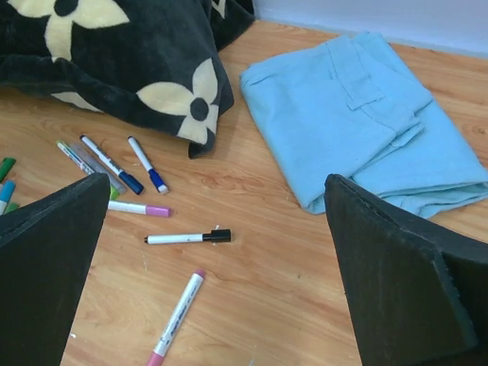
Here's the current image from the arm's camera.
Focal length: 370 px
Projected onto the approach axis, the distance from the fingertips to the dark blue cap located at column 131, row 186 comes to 183 millimetres.
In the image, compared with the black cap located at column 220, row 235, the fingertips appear higher.
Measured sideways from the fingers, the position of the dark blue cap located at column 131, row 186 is 124 millimetres to the left.
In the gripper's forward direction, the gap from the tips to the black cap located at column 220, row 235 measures 110 millimetres.
